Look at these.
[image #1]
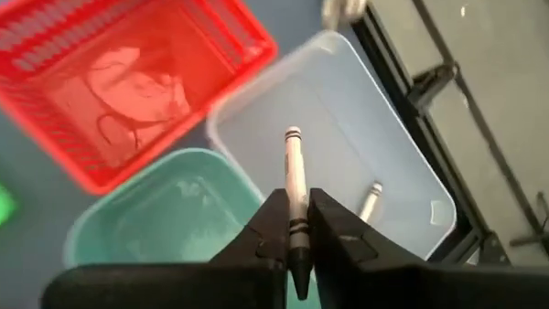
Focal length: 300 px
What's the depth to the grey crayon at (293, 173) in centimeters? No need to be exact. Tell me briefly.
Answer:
Looks like 12 cm.
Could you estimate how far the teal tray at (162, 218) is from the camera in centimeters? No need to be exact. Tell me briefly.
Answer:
Close to 22 cm.
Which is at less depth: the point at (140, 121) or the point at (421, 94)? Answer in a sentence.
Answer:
The point at (140, 121) is nearer.
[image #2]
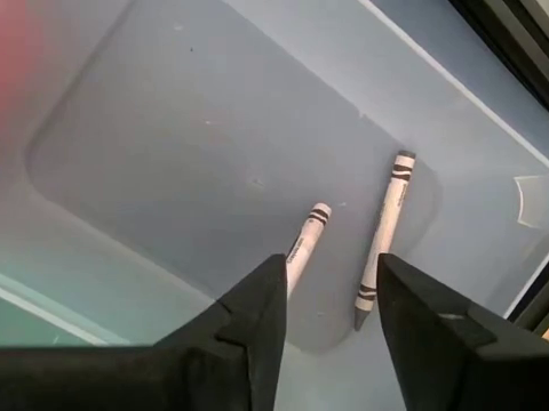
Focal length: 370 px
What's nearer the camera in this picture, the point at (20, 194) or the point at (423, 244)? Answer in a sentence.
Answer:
The point at (20, 194) sits closer.
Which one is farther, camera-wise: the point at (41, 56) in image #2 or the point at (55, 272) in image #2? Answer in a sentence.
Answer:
The point at (55, 272) in image #2 is further away.
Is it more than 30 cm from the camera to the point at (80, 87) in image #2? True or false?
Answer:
false
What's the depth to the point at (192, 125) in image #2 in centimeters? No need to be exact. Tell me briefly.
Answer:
Estimated at 16 cm.
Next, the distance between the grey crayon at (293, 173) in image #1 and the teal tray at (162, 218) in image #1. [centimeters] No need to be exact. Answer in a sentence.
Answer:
I get 14 cm.
